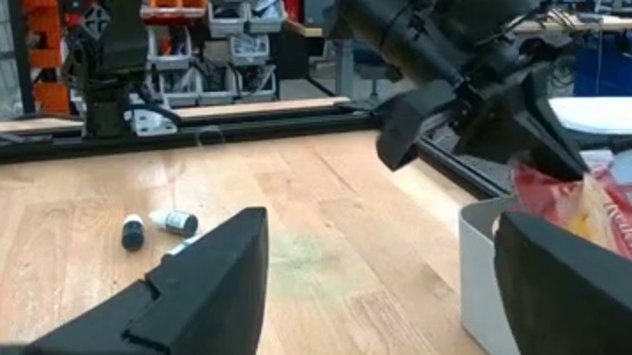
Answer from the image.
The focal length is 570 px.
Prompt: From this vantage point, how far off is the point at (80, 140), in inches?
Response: Its depth is about 27.5 inches.

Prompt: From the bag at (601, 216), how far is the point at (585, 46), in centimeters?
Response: roughly 277.5 centimeters

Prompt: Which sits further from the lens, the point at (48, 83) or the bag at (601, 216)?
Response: The point at (48, 83) is the more distant one.

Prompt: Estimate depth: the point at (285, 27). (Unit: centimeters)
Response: I'd estimate 220.0 centimeters.

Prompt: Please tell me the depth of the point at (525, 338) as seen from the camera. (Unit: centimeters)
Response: Somewhere near 9.5 centimeters.

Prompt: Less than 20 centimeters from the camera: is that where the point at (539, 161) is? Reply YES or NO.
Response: NO

